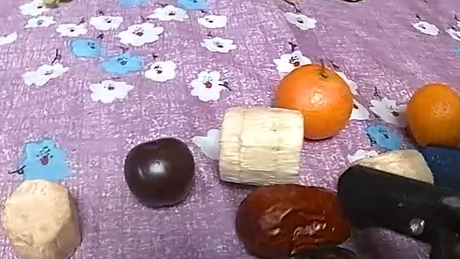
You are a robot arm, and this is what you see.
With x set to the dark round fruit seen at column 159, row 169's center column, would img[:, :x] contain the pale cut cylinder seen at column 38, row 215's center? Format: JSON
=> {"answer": "yes"}
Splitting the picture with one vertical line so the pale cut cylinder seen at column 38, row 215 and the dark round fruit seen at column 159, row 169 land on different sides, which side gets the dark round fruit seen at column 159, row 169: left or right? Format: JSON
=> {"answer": "right"}
